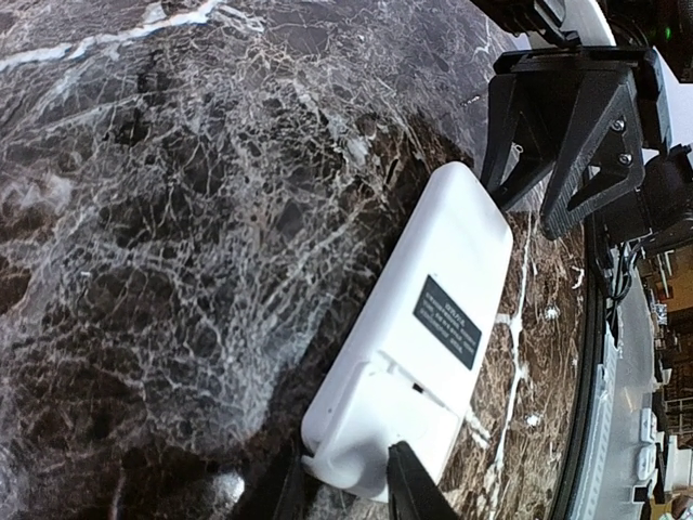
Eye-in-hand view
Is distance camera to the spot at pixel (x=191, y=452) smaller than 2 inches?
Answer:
no
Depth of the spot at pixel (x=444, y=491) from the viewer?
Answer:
129 millimetres
